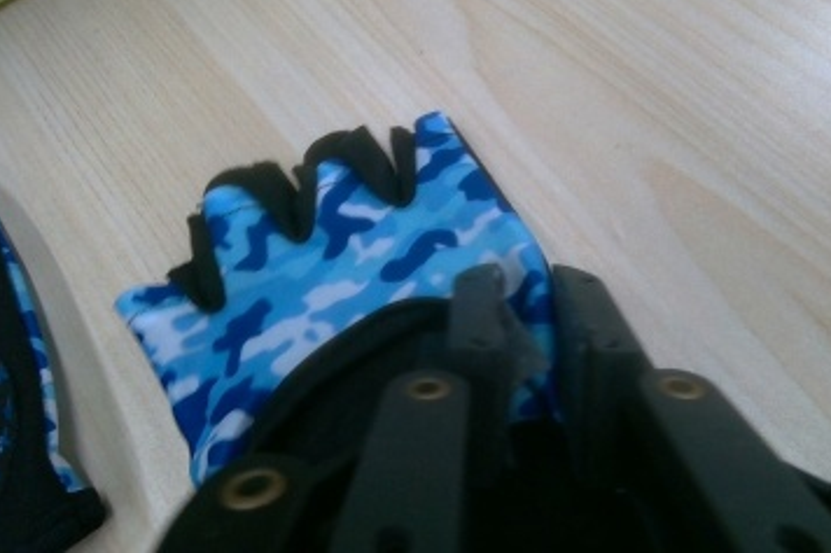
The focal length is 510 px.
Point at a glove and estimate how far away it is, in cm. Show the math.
Pixel: (323, 250)
Opposite edges: (144, 350), (516, 219)
Span in the image = sqrt((516 - 144)^2 + (350 - 219)^2) = 394 px
Real span: about 7.6 cm
Distance = focal length * real span / span in the image = 510 * 7.6 / 394 = 9.8 cm
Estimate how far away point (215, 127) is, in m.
0.144
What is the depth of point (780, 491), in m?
0.050
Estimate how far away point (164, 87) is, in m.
0.151
